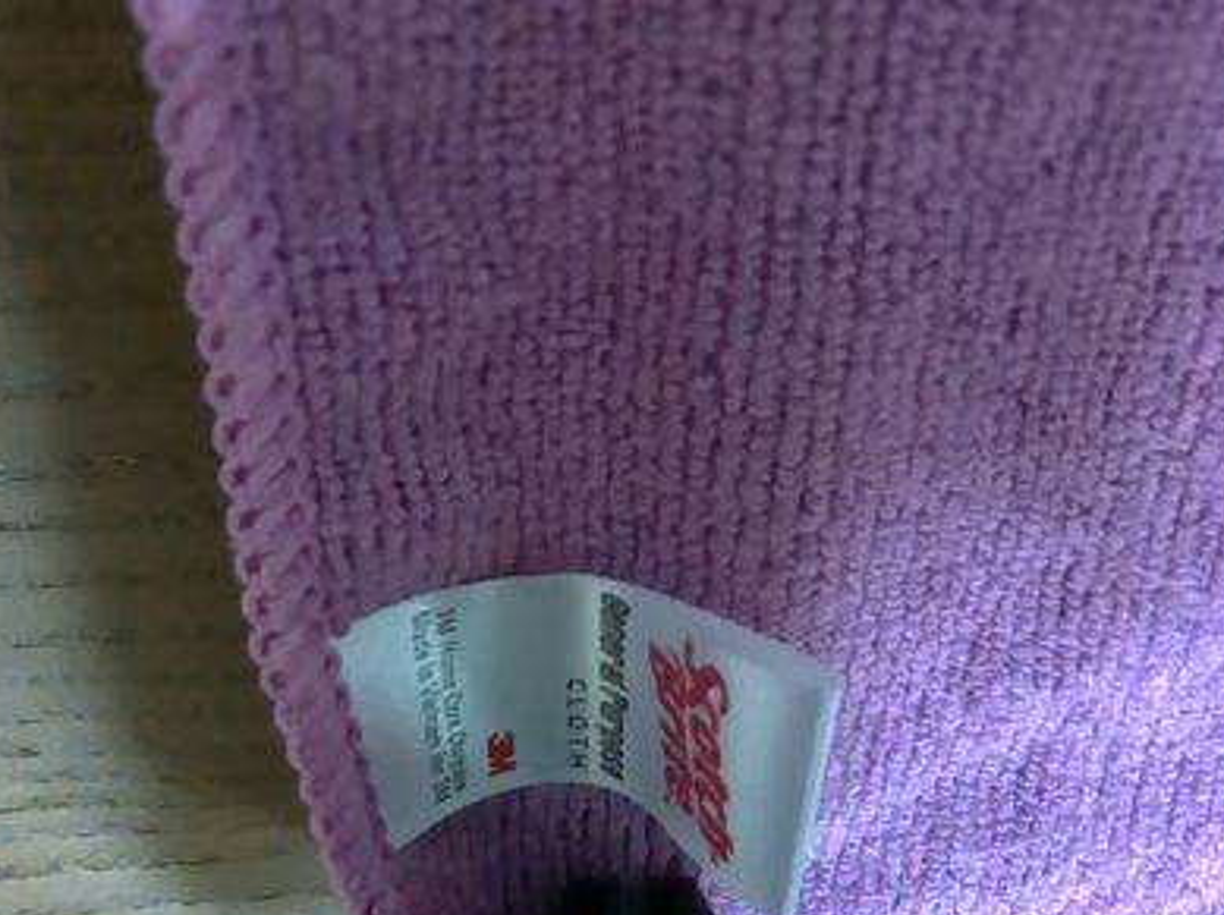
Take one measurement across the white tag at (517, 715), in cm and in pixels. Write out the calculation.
Physical size ≈ 3.9 cm
Edges: (350, 686), (824, 770)
Size in pixels = sqrt((824 - 350)^2 + (770 - 686)^2) = 481 px
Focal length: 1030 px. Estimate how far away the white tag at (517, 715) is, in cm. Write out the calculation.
Distance from the camera = focal length * physical size / size in pixels = 1030 * 3.9 / 481 = 8.4 cm
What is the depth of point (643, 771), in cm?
8.9
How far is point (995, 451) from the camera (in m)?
0.08
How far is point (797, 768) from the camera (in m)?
0.08
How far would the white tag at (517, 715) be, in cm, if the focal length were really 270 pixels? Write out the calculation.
Distance from the camera = focal length * physical size / size in pixels = 270 * 3.9 / 481 = 2.2 cm
